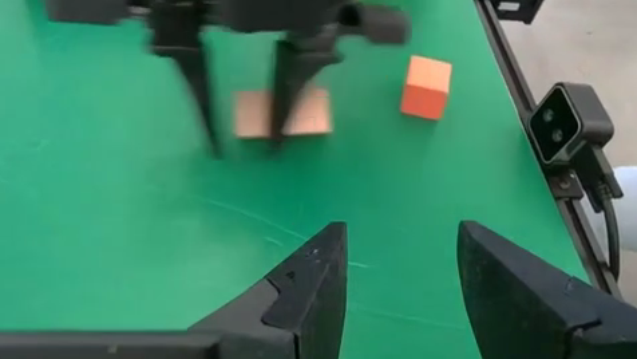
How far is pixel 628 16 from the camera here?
184.7 centimetres

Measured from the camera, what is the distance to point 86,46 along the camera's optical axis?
1.106ft

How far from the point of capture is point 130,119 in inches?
11.82

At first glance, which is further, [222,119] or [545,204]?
[222,119]

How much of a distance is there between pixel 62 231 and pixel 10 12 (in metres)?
0.208

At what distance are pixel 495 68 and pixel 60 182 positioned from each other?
31.9 centimetres

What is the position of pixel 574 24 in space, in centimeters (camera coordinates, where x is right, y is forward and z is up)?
(113.0, 178.7, 68.3)

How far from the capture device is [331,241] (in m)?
0.091

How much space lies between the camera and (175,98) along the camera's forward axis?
31.2cm

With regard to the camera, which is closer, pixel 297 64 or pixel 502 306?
pixel 502 306

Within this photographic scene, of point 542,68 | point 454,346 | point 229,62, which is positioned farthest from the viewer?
point 542,68

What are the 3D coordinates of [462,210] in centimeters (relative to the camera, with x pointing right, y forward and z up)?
(9.1, 26.7, -2.0)

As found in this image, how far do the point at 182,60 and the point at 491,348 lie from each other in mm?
228

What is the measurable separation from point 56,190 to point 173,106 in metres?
0.087

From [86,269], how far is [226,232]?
2.89 inches

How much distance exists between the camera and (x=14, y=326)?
0.740 feet

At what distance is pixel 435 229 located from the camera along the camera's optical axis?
10.22 inches

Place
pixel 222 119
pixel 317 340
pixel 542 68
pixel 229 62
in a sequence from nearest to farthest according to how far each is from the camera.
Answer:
pixel 317 340, pixel 222 119, pixel 229 62, pixel 542 68

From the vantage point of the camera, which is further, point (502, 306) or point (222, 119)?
point (222, 119)

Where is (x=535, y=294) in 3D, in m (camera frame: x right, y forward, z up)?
(0.034, 0.065, -0.018)

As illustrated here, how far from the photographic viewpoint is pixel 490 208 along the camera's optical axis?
26.9cm

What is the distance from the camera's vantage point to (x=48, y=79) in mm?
317

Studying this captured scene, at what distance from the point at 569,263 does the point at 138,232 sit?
0.252 meters
